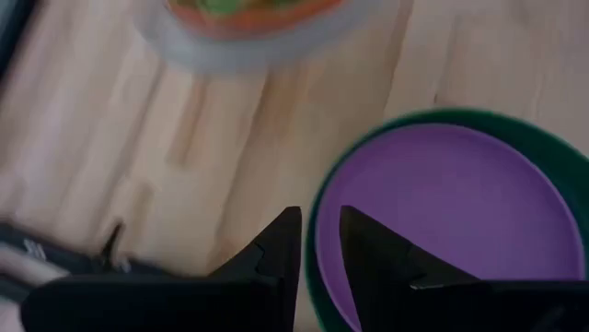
Tell me the gap between the fingertips and the green plate seen at (x=545, y=154). [m] No need to be exact. Leave out the unit. Answer: 0.25
Along the approach direction, how far is the purple plate seen at (x=452, y=212) past the fingertips, in m? No need to be exact. Leave out the unit. Answer: 0.13
In this wrist-cam shot, is the purple plate seen at (x=452, y=212) right of the fingers? Reply YES or NO. Answer: YES
